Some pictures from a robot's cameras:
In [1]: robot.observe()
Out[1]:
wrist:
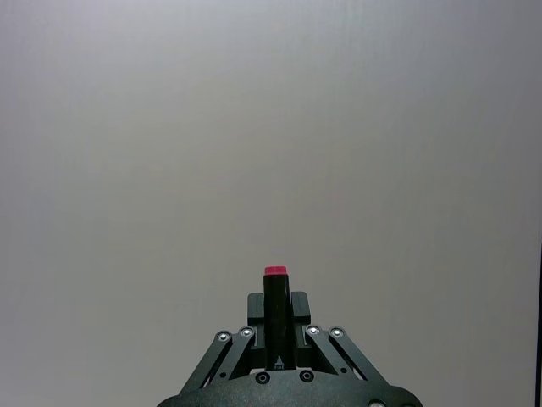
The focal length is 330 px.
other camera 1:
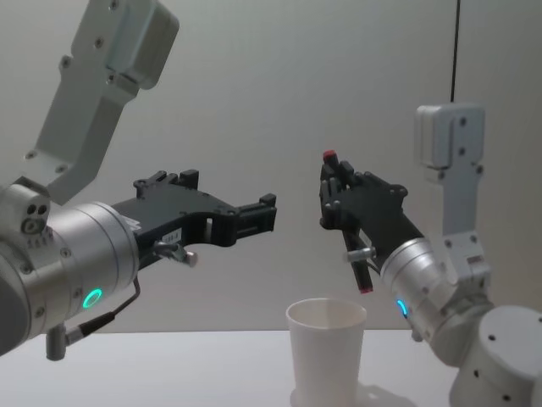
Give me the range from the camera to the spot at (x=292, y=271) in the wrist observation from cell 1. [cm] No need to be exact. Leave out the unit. 41
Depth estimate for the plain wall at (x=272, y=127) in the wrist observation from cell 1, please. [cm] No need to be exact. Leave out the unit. 40
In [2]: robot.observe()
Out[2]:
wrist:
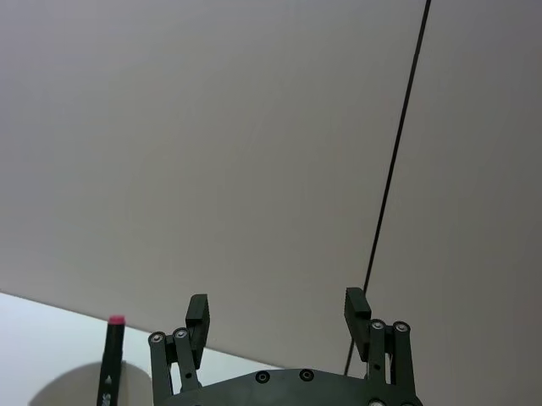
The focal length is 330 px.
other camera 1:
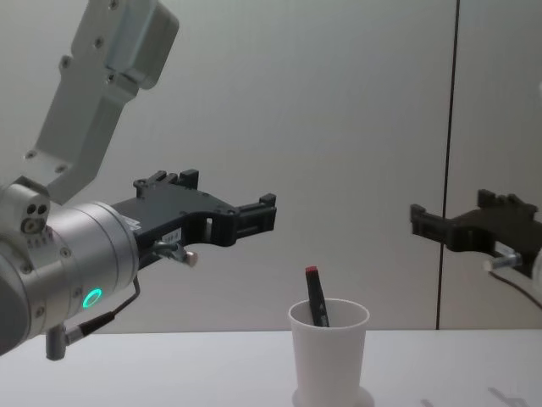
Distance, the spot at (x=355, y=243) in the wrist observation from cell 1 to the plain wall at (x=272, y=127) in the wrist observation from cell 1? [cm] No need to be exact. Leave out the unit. 17
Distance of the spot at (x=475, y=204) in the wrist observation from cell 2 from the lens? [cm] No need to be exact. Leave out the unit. 40
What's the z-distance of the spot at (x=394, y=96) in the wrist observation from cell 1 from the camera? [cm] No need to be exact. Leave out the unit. 40
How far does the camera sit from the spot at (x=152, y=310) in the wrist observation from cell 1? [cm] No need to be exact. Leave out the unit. 43
